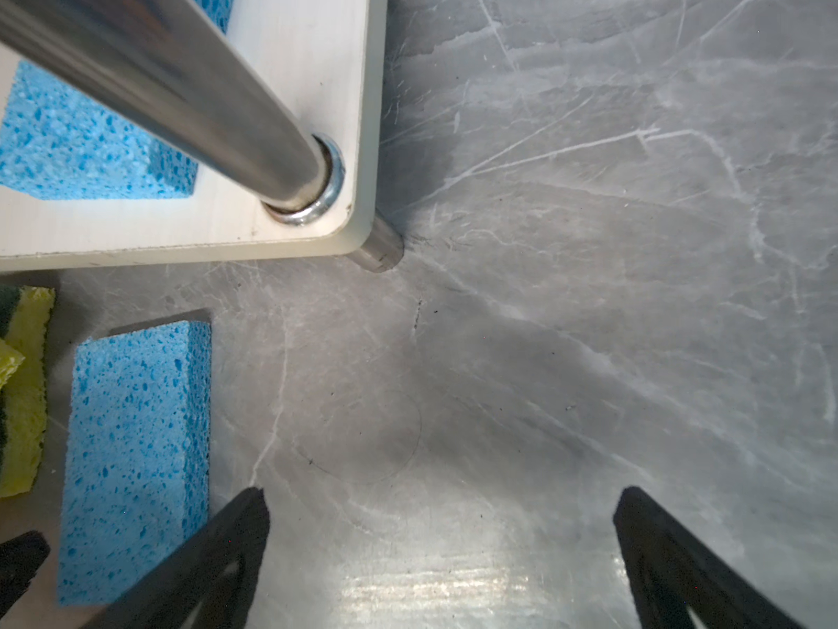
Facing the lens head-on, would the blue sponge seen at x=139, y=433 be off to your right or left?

Right.

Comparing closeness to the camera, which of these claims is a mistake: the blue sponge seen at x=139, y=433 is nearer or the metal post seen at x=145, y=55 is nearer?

The blue sponge is nearer.

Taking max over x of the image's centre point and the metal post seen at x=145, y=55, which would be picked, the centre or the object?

The centre.

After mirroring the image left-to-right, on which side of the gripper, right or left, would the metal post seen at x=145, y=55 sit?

Right.

